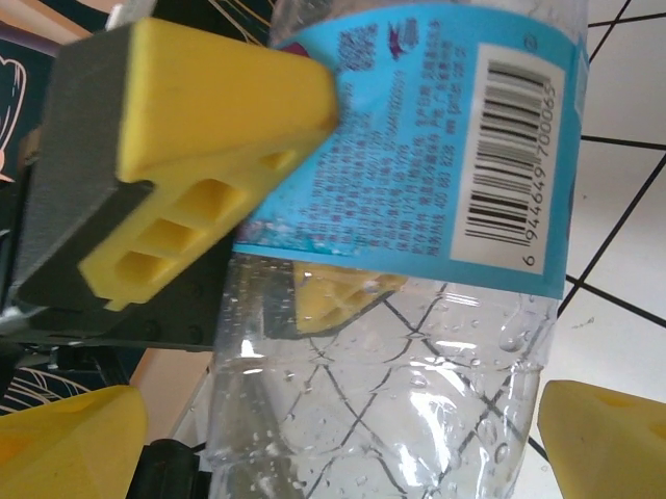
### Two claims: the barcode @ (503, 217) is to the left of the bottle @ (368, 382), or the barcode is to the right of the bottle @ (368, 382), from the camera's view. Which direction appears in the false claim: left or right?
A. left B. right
A

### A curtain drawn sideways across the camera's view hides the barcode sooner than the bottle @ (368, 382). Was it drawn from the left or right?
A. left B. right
B

